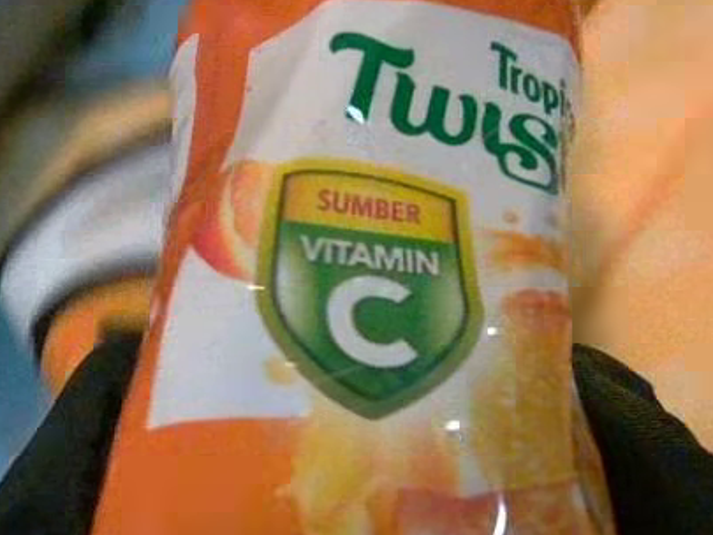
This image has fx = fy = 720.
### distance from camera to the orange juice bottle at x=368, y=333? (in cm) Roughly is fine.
~6 cm.

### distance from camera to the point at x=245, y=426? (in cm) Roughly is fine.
~6 cm.

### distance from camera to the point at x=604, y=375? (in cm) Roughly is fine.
~9 cm.

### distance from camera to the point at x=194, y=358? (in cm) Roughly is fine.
~6 cm.

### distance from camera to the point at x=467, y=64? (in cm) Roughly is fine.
~8 cm.

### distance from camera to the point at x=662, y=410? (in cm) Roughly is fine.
~8 cm.

